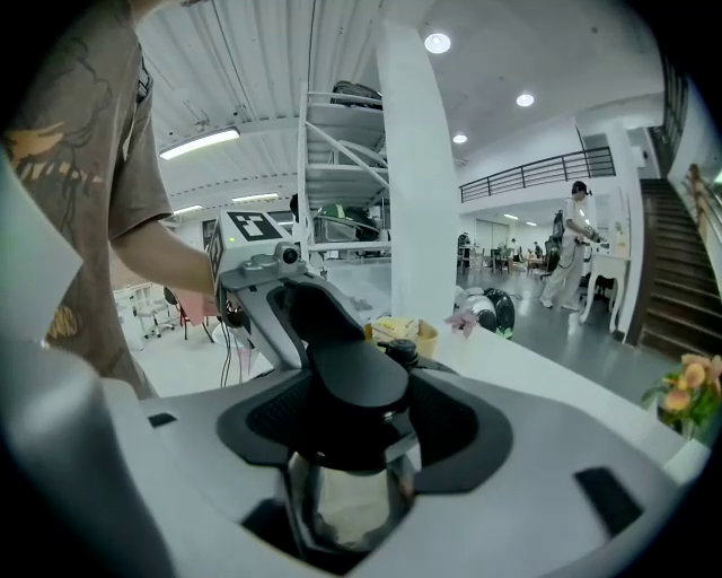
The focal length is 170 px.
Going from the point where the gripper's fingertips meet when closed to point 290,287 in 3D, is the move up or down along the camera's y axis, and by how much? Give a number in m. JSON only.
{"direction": "up", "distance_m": 0.052}

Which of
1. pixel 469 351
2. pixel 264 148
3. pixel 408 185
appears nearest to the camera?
pixel 469 351

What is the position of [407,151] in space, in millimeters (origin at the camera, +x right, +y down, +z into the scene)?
(206, -594, 617)

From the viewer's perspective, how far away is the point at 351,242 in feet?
2.988

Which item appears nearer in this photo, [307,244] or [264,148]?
[307,244]

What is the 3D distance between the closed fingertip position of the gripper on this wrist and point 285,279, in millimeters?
124

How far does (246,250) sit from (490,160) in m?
7.923

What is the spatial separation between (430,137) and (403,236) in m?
0.506

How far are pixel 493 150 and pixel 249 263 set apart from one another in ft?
26.146

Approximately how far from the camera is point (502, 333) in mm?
958

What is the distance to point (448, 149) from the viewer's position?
0.625 m

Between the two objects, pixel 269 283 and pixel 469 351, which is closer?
pixel 269 283

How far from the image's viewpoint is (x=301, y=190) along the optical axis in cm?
72.7

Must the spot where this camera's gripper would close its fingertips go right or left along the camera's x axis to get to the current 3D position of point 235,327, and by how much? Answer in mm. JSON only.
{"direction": "left", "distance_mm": 129}

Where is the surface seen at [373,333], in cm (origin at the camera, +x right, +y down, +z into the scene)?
(3.0, 10.8, 38.4)

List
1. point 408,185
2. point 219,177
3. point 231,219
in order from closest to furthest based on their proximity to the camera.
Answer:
point 231,219 < point 408,185 < point 219,177

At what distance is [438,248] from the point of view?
715 millimetres

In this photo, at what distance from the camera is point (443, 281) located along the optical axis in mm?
750

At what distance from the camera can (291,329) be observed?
128mm

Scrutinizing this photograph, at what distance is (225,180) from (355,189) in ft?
13.093

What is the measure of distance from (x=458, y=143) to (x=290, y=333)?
8033 millimetres

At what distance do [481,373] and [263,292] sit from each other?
37.7 centimetres

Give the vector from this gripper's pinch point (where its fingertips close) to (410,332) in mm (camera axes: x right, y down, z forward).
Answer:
(112, 45, 243)

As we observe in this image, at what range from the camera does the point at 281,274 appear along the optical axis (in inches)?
7.05

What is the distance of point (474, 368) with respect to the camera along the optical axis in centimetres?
28.0

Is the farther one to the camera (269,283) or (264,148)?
(264,148)

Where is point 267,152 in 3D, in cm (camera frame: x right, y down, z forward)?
(-167.7, -241.6, 236.4)
